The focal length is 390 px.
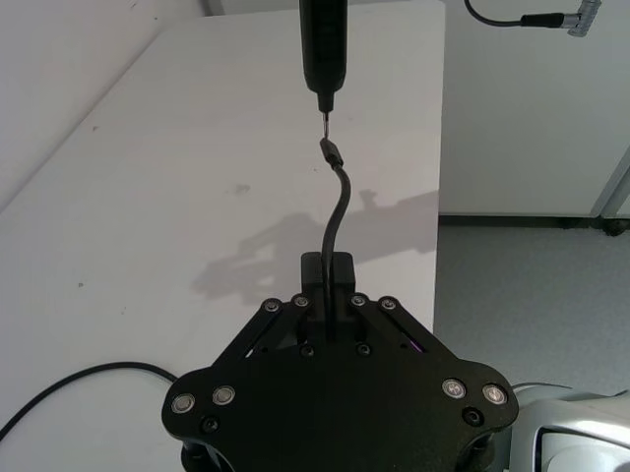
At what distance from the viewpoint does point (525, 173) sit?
1.088m

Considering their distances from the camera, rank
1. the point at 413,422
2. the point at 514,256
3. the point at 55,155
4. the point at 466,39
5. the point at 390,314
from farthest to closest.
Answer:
1. the point at 514,256
2. the point at 466,39
3. the point at 55,155
4. the point at 390,314
5. the point at 413,422

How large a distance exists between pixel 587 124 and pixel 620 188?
0.777ft

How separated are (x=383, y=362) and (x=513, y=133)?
107.1 cm

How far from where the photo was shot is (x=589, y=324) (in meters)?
1.020

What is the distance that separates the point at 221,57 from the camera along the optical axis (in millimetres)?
658

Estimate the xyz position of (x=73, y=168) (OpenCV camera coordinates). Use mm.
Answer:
(-321, -92, 512)

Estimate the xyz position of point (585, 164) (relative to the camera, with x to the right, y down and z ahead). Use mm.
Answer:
(731, -197, 1033)

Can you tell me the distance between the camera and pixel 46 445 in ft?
0.950

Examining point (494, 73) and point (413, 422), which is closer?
point (413, 422)

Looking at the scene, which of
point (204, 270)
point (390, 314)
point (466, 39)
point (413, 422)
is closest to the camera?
point (413, 422)

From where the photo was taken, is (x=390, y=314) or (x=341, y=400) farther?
(x=390, y=314)

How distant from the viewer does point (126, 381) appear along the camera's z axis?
12.47 inches

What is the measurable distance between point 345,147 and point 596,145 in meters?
0.873

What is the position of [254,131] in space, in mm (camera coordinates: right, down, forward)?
(-79, -141, 512)

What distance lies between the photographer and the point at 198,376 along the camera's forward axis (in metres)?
0.110

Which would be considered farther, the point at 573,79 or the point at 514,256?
the point at 514,256

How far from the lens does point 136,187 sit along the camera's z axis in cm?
47.1

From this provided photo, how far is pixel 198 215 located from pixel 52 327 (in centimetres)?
17.3

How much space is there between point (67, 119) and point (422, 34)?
1.863ft

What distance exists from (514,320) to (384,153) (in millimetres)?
828

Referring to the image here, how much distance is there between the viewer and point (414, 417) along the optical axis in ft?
0.329

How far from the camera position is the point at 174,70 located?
25.66 inches
